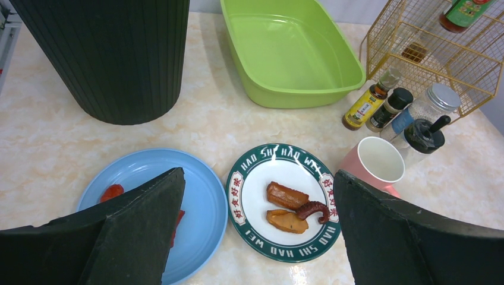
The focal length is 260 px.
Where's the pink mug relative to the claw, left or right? right
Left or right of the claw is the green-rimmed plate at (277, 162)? right
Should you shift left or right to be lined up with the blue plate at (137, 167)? left
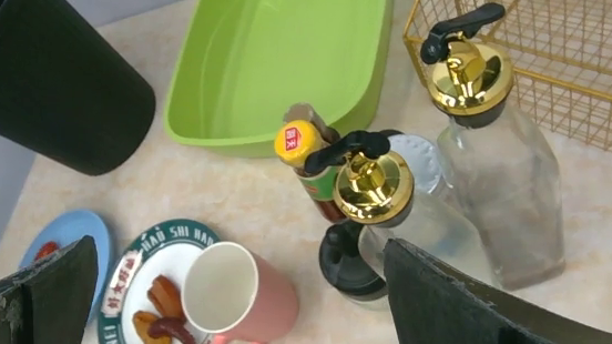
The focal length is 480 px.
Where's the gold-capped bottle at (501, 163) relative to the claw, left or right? right
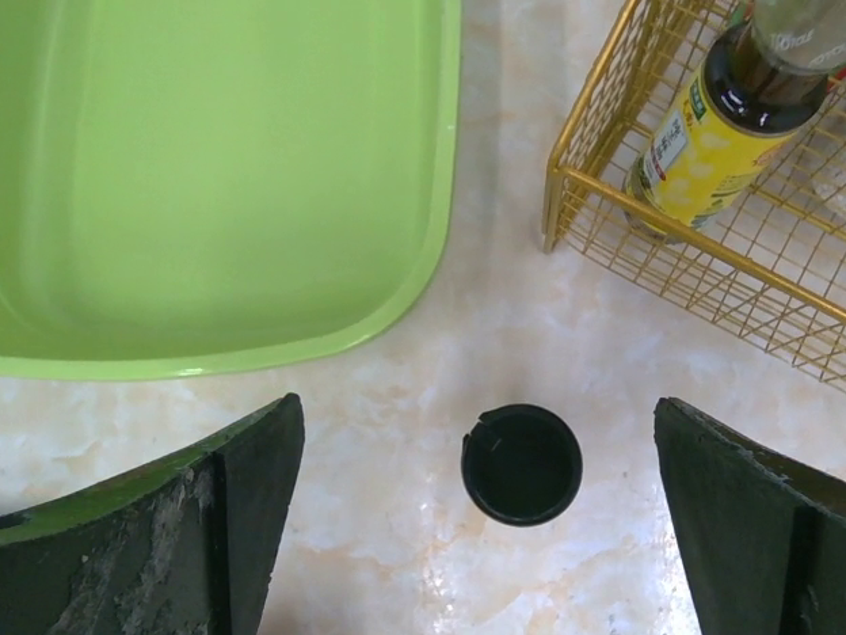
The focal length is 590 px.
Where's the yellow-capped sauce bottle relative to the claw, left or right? right
